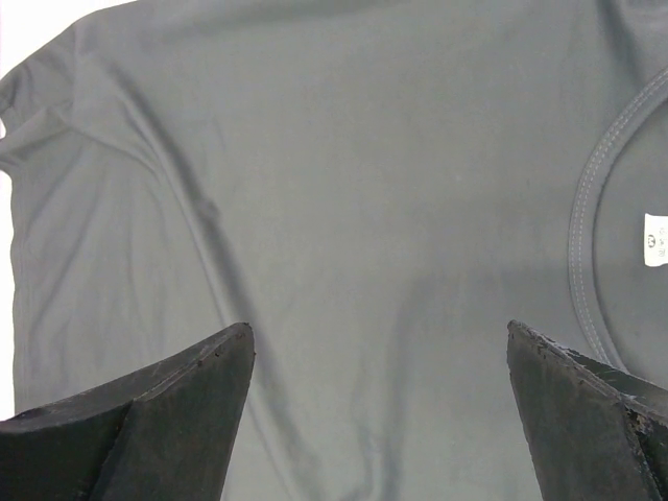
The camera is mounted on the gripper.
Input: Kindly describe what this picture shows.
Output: A dark grey garment with a stitched neckline and a small white tag lies spread on a white surface, with two dark gripper fingers visible at the lower corners.
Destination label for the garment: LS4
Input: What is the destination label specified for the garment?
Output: The destination label specified for the garment is LS4.
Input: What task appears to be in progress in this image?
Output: Handling or folding a garment
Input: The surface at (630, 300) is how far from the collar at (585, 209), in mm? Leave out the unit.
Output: 53
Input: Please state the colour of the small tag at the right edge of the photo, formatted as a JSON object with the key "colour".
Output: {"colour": "white"}
